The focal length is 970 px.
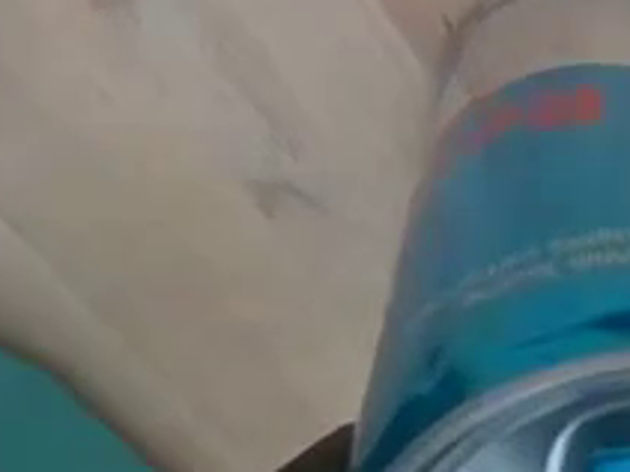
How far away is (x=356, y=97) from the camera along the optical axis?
19.5 cm

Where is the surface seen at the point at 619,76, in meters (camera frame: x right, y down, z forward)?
(0.039, -0.021, 0.121)

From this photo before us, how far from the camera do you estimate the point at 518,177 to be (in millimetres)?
99

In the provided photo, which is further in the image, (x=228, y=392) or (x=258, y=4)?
(x=228, y=392)

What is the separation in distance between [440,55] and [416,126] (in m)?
0.02

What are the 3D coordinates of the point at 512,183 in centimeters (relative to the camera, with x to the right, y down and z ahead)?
(2.0, -0.5, 9.9)

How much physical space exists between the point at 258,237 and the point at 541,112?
0.11 meters

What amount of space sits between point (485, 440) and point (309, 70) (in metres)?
0.13

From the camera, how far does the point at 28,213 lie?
0.721 ft

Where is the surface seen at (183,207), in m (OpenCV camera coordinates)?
(-0.026, -0.006, 0.213)

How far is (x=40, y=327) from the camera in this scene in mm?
232

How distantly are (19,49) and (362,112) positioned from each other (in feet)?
0.22

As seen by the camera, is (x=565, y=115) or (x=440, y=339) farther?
(x=565, y=115)

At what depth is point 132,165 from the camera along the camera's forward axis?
0.21m

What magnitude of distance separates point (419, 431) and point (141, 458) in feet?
0.60

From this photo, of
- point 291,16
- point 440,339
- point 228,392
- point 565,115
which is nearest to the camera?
point 440,339

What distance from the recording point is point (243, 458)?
240 mm

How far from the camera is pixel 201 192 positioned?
0.691 feet

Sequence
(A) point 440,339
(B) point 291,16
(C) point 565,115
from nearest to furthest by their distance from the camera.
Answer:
(A) point 440,339, (C) point 565,115, (B) point 291,16

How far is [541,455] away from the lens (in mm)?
70

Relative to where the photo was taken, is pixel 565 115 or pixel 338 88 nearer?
pixel 565 115

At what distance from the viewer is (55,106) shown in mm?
208

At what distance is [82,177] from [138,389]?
0.05 meters
